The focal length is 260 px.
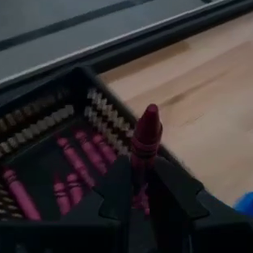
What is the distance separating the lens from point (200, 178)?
0.228 meters

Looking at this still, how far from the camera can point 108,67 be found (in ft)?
0.898

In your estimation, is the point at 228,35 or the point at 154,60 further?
the point at 228,35

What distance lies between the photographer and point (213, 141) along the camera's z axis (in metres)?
0.248

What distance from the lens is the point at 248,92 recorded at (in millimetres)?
285

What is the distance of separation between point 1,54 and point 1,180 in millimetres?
1110

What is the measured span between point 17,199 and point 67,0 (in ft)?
4.814

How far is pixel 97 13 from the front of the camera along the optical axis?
53.61 inches

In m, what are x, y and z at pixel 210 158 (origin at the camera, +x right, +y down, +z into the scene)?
(0.076, 0.029, 0.239)

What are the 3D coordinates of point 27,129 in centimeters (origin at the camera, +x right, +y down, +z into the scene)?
(-8.2, 0.3, 21.3)

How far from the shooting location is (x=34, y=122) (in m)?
0.213

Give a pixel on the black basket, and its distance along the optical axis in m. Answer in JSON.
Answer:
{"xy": [32, 150], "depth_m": 0.221}

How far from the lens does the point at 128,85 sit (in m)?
0.270

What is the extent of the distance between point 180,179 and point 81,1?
1.553 m

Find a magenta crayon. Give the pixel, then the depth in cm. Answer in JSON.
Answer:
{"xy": [146, 140], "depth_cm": 9.2}

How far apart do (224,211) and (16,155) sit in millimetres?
192

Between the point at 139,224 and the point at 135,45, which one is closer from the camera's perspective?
the point at 139,224

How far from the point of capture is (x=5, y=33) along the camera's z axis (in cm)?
124.7

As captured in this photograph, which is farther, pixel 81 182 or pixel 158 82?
pixel 158 82
